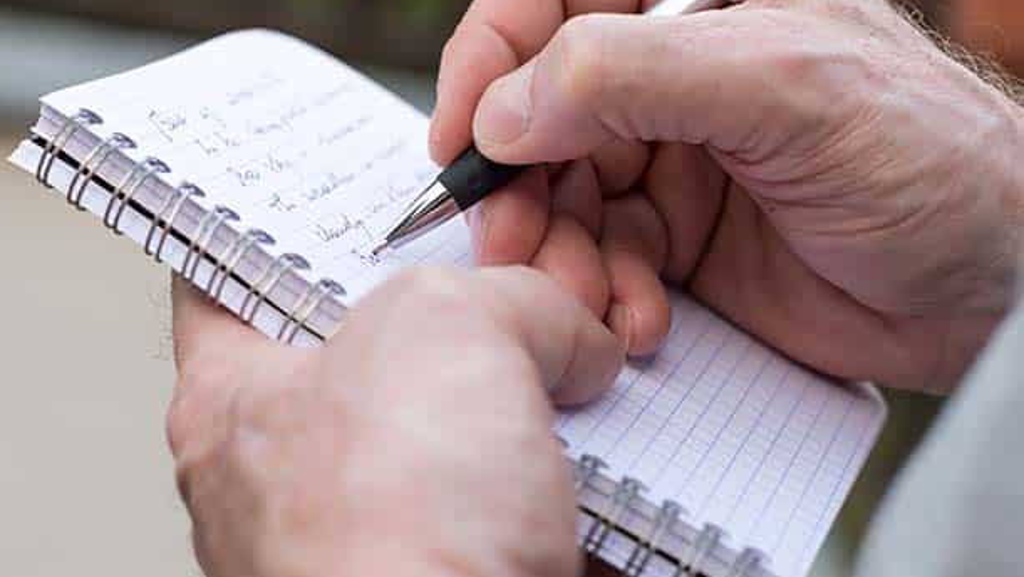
Determine the physical width of the black pen grip seen at (476, 176). Measure in m.

It's about 0.010 m across.

